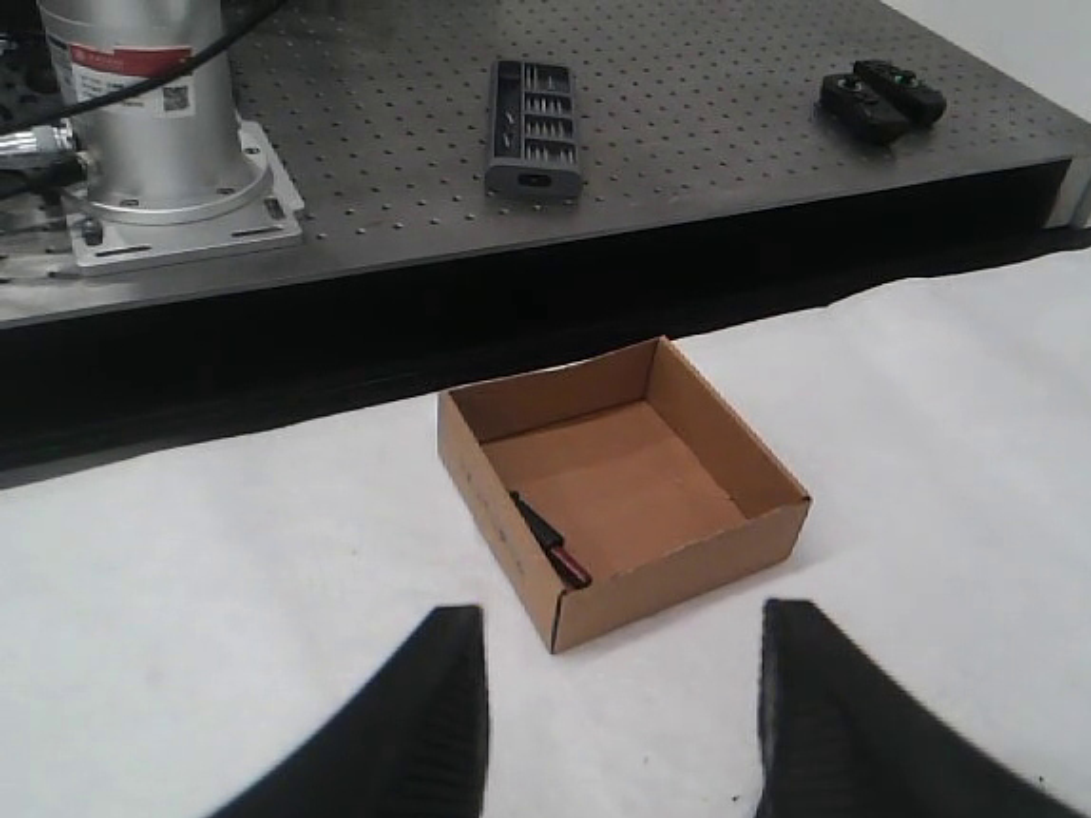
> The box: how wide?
6.1 in.
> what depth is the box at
18.0 in.
